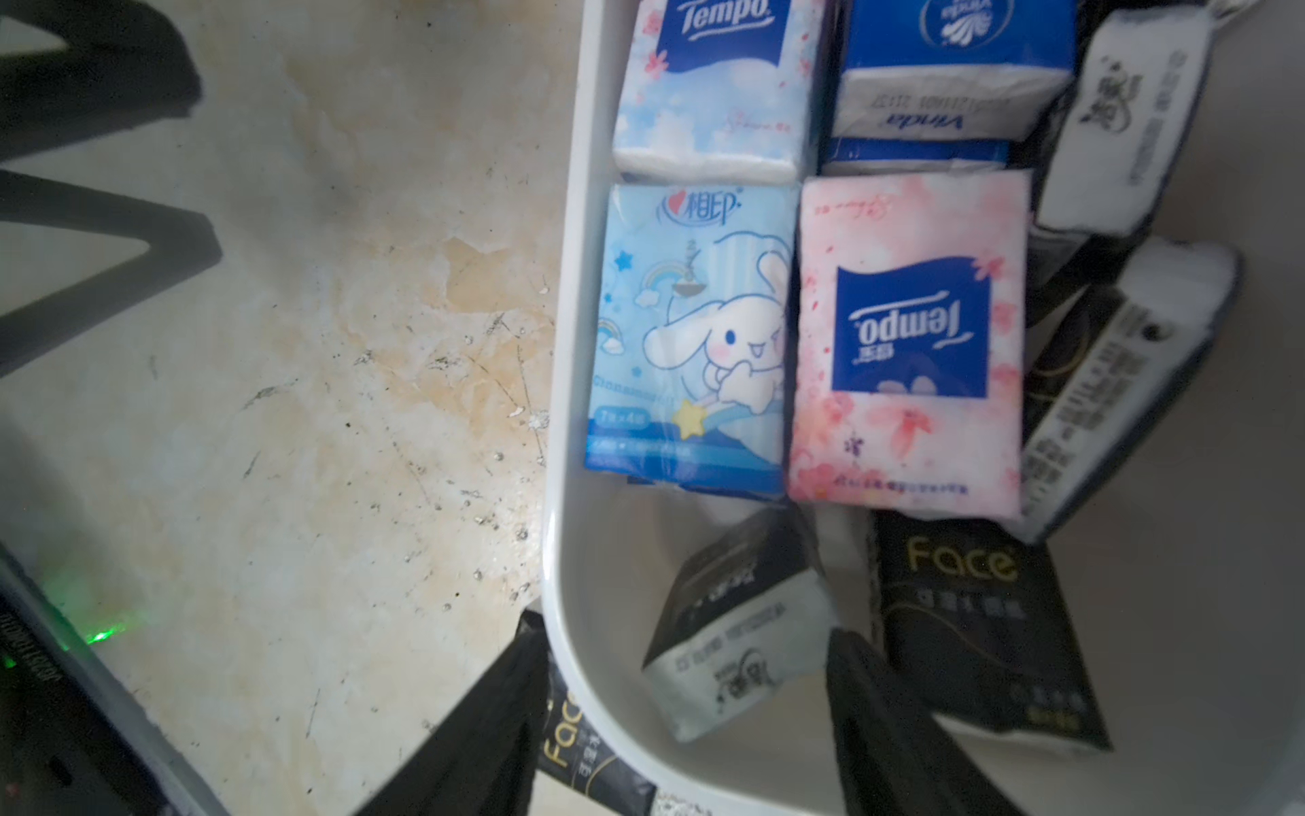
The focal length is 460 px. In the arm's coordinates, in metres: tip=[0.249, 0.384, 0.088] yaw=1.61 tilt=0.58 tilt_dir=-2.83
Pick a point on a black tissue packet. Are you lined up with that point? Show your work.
Black tissue packet: at (976, 619)
Going straight down, the gripper lands at: (676, 642)
Error right in the image ≈ 0.072 m
Error up in the image ≈ 0.002 m
Image right, in the arm's axes = (cos(yaw), sin(yaw)) = (cos(1.61), sin(1.61)) = (-0.039, 0.999)
Image up, in the arm's axes = (-sin(yaw), cos(yaw)) = (-0.999, -0.039)
Move = error right × image right + error up × image up = 0.072 × (-0.039, 0.999) + 0.002 × (-0.999, -0.039) = (-0.005, 0.072) m
Goal = tip + move = (0.249, 0.384) + (-0.005, 0.072) = (0.244, 0.456) m
Distance to move = √((-0.005)² + 0.072²) = 0.072 m
Lined up (within 0.02 m)? 0.072 ≥ 0.02, so no
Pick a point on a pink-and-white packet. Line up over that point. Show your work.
Pink-and-white packet: at (913, 245)
Going straight down, the gripper lands at: (676, 642)
Error right in the image ≈ 0.052 m
Error up in the image ≈ 0.083 m
Image right, in the arm's axes = (cos(yaw), sin(yaw)) = (cos(1.61), sin(1.61)) = (-0.039, 0.999)
Image up, in the arm's axes = (-sin(yaw), cos(yaw)) = (-0.999, -0.039)
Move = error right × image right + error up × image up = 0.052 × (-0.039, 0.999) + 0.083 × (-0.999, -0.039) = (-0.085, 0.049) m
Goal = tip + move = (0.249, 0.384) + (-0.085, 0.049) = (0.164, 0.433) m
Distance to move = √((-0.085)² + 0.049²) = 0.098 m
Lined up before the move (within 0.02 m)? 0.098 ≥ 0.02, so no
